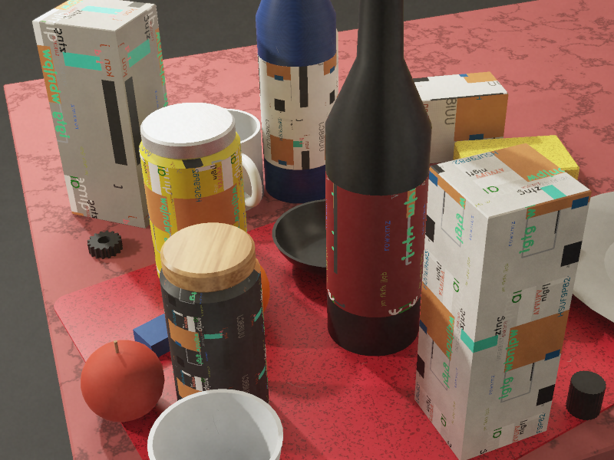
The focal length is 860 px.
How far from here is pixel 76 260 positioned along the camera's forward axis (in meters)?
0.809

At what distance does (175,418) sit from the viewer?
54.0cm

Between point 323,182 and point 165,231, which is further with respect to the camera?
point 323,182

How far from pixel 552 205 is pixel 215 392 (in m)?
0.237

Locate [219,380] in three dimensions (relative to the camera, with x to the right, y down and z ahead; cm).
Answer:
(-5.8, 10.1, 57.8)

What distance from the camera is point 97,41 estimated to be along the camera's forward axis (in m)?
0.749

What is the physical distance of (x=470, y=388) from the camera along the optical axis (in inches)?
21.85

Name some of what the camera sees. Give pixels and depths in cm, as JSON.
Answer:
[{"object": "gear", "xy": [104, 244], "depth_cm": 80.9}, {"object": "box", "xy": [102, 100], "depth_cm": 78.3}, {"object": "jar", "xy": [214, 310], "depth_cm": 54.5}]

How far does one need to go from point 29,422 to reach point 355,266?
3.289ft

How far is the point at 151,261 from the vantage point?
80.4cm

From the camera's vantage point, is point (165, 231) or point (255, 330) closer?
point (255, 330)

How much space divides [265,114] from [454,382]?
376 millimetres

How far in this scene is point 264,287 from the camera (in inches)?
27.35

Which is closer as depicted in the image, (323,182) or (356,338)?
(356,338)

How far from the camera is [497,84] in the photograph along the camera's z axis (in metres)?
0.929

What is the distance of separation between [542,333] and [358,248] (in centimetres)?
14.6

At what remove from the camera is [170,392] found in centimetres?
65.7

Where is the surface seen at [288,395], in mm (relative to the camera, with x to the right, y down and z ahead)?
(-14, 125, 652)
